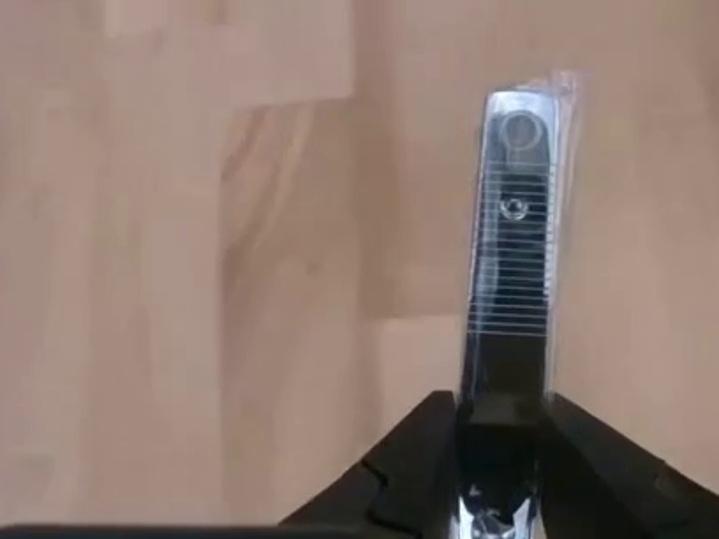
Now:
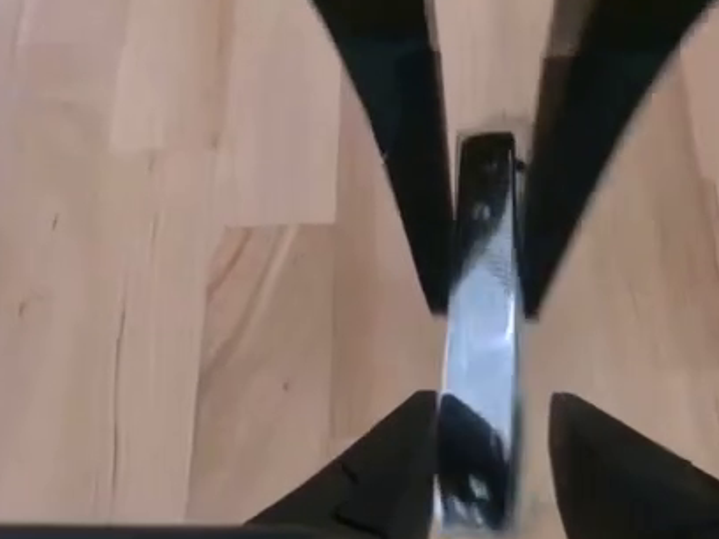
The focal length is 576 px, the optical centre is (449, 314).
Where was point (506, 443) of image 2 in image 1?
moved
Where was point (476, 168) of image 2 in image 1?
moved
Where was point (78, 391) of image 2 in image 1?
[98, 285]
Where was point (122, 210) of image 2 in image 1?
[127, 95]
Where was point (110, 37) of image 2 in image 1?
out of view
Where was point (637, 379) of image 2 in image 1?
[686, 249]
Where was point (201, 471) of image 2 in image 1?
[231, 359]
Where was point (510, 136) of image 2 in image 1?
moved
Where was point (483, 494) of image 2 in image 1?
moved
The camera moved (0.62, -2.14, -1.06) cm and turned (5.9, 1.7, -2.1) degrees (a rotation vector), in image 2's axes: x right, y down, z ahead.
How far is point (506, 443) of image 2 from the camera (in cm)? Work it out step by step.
Match in image 1: it moved, so can't triangulate
Estimated depth ≈ 10.1 cm
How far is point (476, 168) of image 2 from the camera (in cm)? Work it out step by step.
Match in image 1: it moved, so can't triangulate
Estimated depth ≈ 11.9 cm
